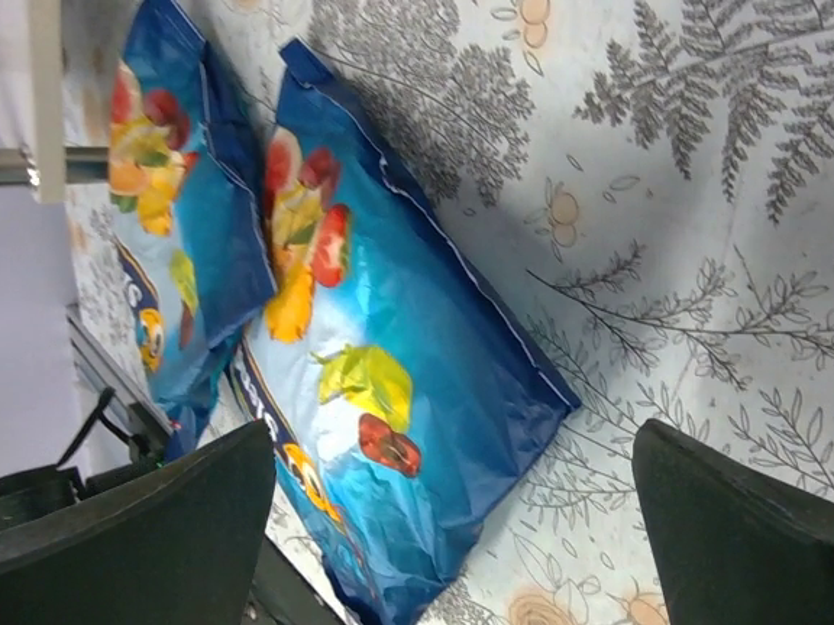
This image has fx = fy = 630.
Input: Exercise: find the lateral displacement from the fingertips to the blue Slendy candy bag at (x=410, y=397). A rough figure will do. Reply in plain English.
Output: Roughly 14 mm left for the blue Slendy candy bag at (x=410, y=397).
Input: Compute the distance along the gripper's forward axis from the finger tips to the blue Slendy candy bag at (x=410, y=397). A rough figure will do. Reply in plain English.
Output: That'd be 38 mm.
